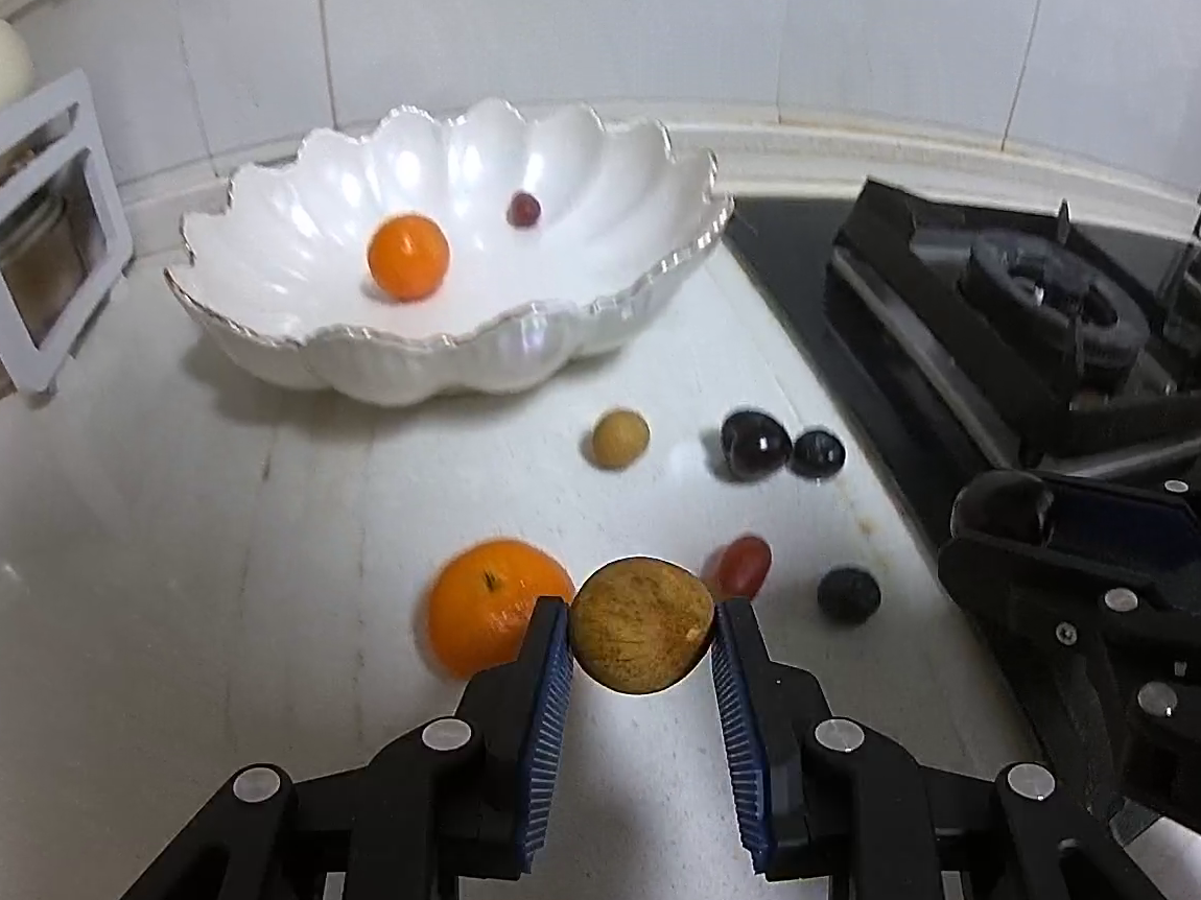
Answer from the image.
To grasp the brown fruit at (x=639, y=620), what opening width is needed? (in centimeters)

around 2.5 centimetres

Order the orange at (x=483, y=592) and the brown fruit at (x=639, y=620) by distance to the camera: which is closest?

the brown fruit

